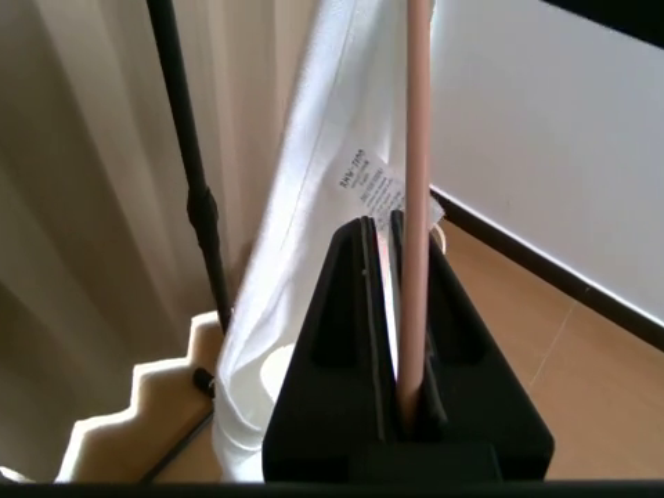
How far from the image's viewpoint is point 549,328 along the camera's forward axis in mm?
1408

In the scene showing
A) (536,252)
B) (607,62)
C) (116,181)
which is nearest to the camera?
(116,181)

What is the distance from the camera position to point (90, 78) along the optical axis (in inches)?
23.01

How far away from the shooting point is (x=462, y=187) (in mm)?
1596

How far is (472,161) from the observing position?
4.940ft

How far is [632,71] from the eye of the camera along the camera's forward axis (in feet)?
3.381

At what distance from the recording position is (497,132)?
1.378 m

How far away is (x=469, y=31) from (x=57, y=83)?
3.602 ft

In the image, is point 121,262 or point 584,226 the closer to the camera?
point 121,262

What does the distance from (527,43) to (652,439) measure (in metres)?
1.137

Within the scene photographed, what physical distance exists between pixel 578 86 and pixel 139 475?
148.0 cm

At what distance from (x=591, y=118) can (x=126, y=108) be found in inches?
44.06

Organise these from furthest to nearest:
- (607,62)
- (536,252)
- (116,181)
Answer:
(536,252) → (607,62) → (116,181)

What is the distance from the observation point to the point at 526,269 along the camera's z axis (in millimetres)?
1563

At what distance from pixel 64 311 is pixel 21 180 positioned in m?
0.299

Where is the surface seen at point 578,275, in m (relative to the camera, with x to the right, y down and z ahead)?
(0.812, 0.089, 1.427)

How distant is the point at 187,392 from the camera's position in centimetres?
122.3

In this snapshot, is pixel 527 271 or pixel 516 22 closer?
pixel 516 22

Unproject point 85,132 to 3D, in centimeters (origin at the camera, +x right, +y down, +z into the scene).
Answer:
(-34.5, -16.4, 62.9)

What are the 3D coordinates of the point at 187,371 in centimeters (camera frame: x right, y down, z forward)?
(-40.5, 34.5, 125.9)

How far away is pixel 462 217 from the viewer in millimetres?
1656

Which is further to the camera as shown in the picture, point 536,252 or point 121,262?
point 536,252

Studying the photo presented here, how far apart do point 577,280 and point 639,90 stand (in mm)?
627
